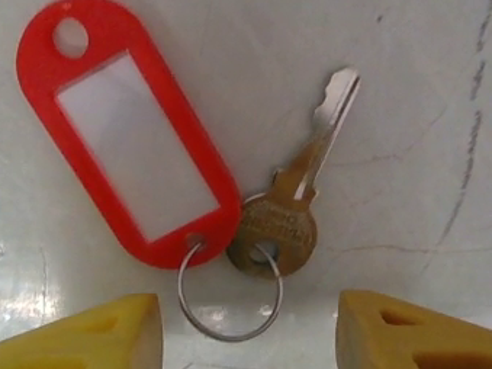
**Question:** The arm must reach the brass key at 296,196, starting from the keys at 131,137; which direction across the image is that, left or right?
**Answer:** Right.

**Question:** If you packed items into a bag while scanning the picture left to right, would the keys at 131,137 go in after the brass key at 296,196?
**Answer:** No.

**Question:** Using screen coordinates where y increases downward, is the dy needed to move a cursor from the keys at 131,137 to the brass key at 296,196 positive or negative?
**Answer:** Positive.

